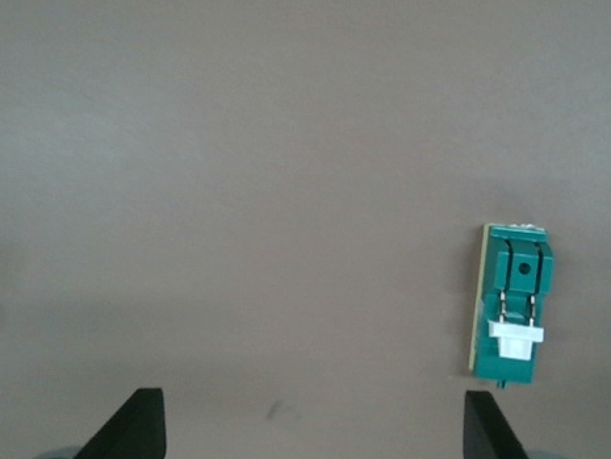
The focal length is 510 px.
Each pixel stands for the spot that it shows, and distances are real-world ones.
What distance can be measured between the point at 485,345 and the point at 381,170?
0.159 metres

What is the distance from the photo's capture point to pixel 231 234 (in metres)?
0.430

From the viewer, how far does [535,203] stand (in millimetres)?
399

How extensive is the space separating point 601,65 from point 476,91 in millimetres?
102

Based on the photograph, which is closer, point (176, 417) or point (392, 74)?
point (392, 74)

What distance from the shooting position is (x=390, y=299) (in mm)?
415

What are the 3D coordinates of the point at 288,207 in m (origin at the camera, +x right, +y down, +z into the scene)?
(-0.013, -0.019, 0.424)

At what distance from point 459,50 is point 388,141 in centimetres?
9.3

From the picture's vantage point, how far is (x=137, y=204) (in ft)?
1.441

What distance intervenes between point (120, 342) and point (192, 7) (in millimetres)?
288

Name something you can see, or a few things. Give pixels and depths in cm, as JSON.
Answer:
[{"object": "switch", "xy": [511, 300], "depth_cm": 36.6}]

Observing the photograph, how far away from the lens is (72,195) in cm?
44.6

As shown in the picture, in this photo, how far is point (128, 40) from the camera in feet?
1.430

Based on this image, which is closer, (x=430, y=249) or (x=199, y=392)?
(x=430, y=249)

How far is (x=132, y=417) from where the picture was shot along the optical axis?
135 millimetres

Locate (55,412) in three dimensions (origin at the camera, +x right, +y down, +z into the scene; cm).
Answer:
(-21.4, 15.7, 45.4)

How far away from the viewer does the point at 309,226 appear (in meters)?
0.422

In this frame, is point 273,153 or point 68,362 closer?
point 273,153
